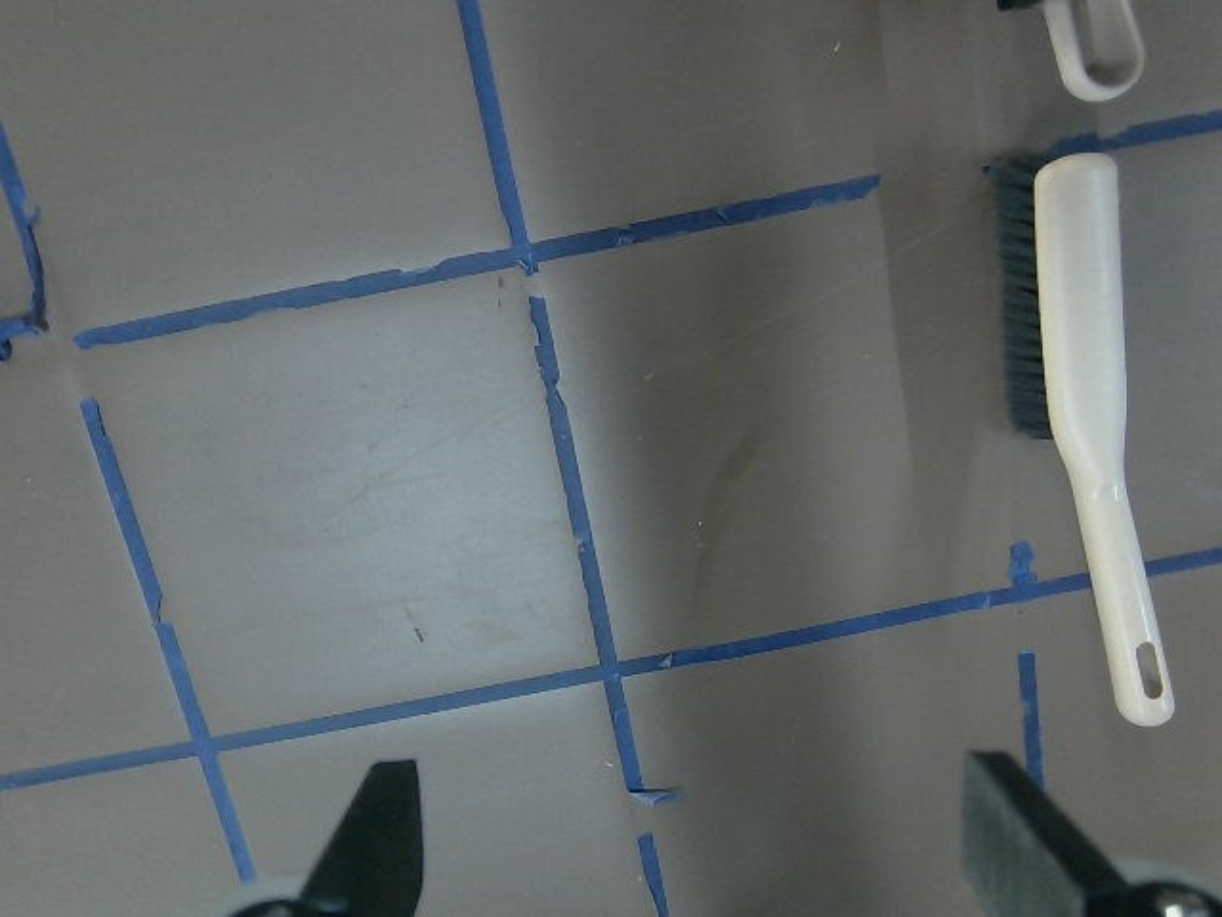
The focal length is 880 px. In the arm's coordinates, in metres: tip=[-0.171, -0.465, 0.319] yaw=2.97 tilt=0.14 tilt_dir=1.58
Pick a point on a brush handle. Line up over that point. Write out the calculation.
Brush handle: pixel (1075, 186)
Going straight down, the gripper lands at: (623, 420)
Gap right in the picture ≈ 0.208 m
Gap up in the picture ≈ 0.117 m
Picture right, in the arm's axes = (cos(yaw), sin(yaw)) = (cos(2.97), sin(2.97)) = (-0.985, 0.171)
Picture up, in the arm's axes = (-sin(yaw), cos(yaw)) = (-0.171, -0.985)
Move = gap right × picture right + gap up × picture up = 0.208 × (-0.985, 0.171) + 0.117 × (-0.171, -0.985) = (-0.225, -0.080) m
Target = tip + move = (-0.171, -0.465) + (-0.225, -0.080) = (-0.396, -0.545) m
Length of the move = √((-0.225)² + (-0.080)²) = 0.239 m
Lined up already (within 0.02 m)? 0.239 ≥ 0.02, so no
